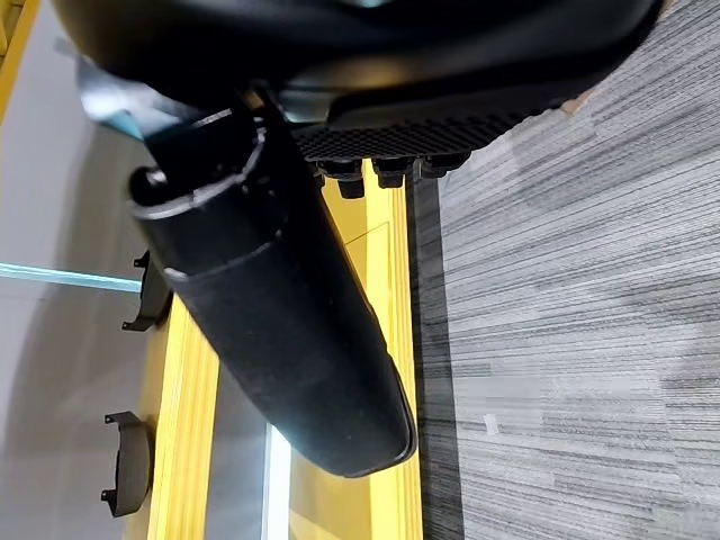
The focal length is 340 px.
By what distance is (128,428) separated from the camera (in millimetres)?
506

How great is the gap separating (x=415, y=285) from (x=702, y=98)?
2.071ft

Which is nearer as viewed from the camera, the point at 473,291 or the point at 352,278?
the point at 352,278

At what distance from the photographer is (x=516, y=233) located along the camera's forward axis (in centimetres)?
72.1

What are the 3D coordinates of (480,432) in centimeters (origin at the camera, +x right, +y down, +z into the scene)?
(25.3, 32.3, 71.3)

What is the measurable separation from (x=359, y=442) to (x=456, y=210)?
2.740 feet

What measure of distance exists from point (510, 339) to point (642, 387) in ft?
0.729

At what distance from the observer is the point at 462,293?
0.807m

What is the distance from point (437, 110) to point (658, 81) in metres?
0.744

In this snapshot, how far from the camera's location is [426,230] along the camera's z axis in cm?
93.3

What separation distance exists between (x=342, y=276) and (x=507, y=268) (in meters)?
0.722

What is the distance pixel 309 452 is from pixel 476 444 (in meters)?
0.739

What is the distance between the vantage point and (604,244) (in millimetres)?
586

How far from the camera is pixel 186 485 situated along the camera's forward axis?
434mm

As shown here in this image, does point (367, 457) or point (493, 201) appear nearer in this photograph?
point (367, 457)

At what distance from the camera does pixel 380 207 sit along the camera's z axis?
79.6cm

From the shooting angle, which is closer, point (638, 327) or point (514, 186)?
point (638, 327)

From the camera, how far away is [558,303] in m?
0.631

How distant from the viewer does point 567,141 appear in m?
0.666

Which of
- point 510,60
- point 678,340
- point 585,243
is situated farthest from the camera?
point 585,243

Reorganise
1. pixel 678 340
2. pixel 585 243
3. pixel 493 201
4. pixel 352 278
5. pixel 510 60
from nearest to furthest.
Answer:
pixel 510 60, pixel 352 278, pixel 678 340, pixel 585 243, pixel 493 201

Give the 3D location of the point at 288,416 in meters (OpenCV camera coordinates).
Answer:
(-0.018, 0.034, 0.084)

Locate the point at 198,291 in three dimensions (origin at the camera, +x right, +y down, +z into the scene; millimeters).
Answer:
(-30, 3, 64)
